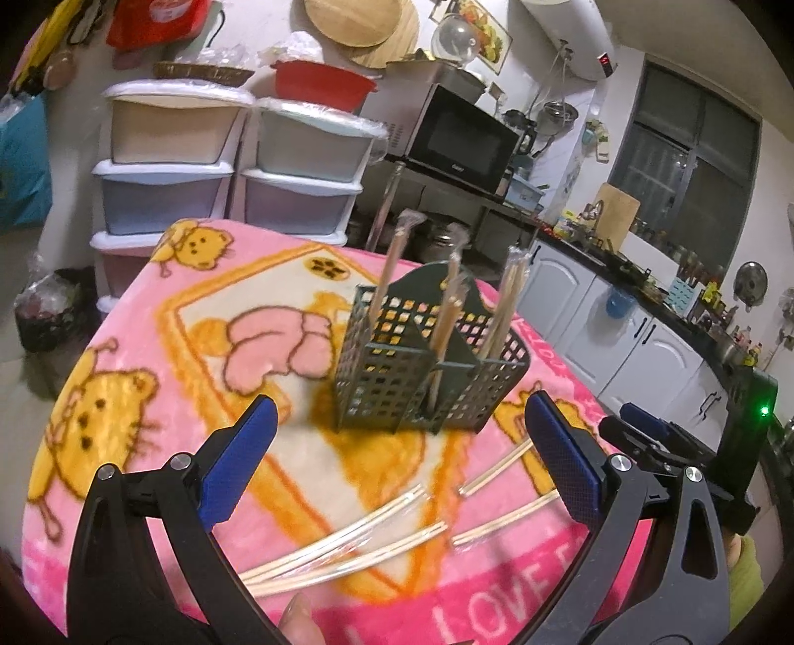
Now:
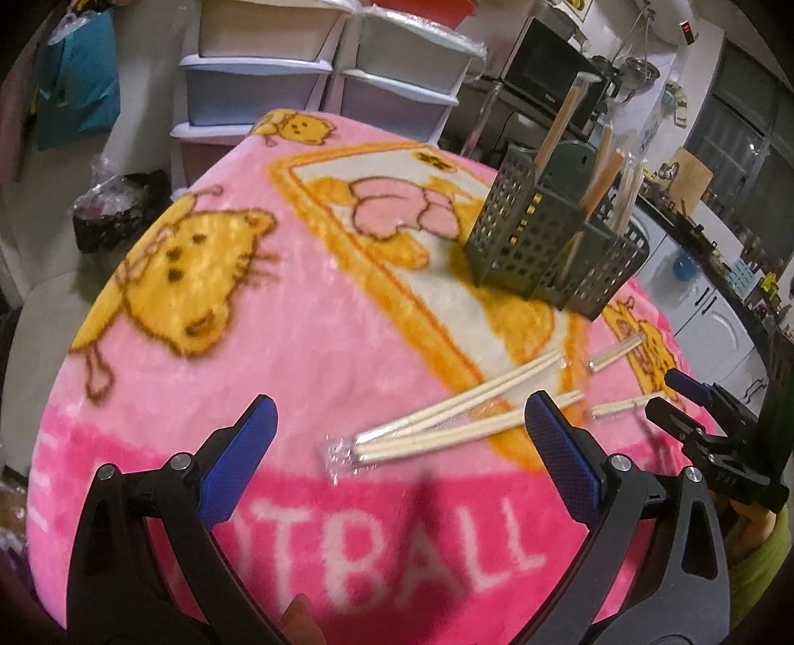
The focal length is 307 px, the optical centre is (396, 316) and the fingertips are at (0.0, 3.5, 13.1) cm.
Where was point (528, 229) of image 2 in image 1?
[373, 381]
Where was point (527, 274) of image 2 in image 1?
[387, 414]
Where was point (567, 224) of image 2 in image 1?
[417, 368]
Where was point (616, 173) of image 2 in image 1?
[458, 311]
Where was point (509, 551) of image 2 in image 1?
out of view
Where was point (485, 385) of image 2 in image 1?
[332, 536]
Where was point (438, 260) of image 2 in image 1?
[300, 409]
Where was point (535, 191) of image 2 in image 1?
[370, 349]
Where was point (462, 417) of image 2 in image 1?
[306, 567]
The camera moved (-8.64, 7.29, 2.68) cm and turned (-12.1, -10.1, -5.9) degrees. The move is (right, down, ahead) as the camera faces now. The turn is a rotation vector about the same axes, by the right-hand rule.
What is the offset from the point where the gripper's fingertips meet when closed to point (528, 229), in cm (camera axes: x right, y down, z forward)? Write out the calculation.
Same point in image 1: (373, 381)
Lens distortion: too large to triangulate
Estimated depth ≈ 23.2 cm
Right of the camera ≈ 11.0 cm
Down from the camera ≈ -7.2 cm
Offset = (right, down, depth) - fingertips = (11.0, -7.2, 23.2) - (0.0, 3.5, 13.1) = (11.0, -10.7, 10.1) cm
Between the fingers? no
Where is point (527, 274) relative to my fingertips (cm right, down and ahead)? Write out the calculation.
Same point in image 1: (387, 414)
Lens distortion: too large to triangulate
Estimated depth ≈ 26.7 cm
Right of the camera ≈ 12.2 cm
Down from the camera ≈ -3.9 cm
Offset = (right, down, depth) - fingertips = (12.2, -3.9, 26.7) - (0.0, 3.5, 13.1) = (12.2, -7.4, 13.6) cm
Between the fingers? no
